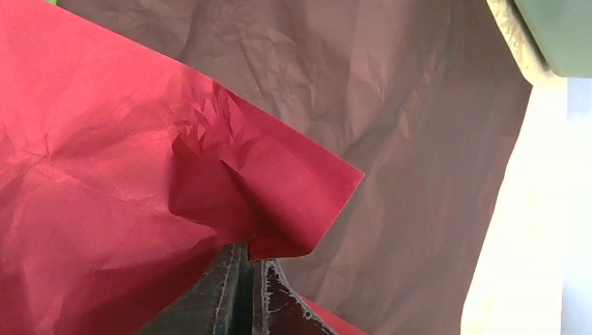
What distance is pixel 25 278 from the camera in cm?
13.0

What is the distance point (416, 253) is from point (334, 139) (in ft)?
0.36

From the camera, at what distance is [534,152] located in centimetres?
41.6

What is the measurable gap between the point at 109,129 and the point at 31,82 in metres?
0.03

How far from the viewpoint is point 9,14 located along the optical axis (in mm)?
127

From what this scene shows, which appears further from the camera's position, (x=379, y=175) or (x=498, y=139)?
(x=498, y=139)

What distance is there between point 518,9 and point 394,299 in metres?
0.25

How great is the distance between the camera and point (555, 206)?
46.5 cm

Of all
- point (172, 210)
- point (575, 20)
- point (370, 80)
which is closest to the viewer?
point (172, 210)

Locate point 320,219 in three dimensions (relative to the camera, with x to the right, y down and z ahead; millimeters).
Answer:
(7, 16, 134)

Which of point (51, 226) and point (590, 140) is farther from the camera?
point (590, 140)

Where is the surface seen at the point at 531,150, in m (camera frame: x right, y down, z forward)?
(0.210, -0.015, 0.411)

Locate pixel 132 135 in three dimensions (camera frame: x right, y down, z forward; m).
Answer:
(-0.056, -0.011, 0.149)

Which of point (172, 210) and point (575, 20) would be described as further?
point (575, 20)

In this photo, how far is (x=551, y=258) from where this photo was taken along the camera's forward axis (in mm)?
472

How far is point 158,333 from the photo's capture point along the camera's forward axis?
0.246 feet

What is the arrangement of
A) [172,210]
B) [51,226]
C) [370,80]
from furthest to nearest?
[370,80] > [172,210] > [51,226]

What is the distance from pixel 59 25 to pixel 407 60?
0.20 m

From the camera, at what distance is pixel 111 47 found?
14.6 centimetres

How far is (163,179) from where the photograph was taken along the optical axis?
0.505 ft

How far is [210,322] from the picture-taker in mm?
82

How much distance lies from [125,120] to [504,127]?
0.31m

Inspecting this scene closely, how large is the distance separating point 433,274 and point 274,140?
0.21 metres
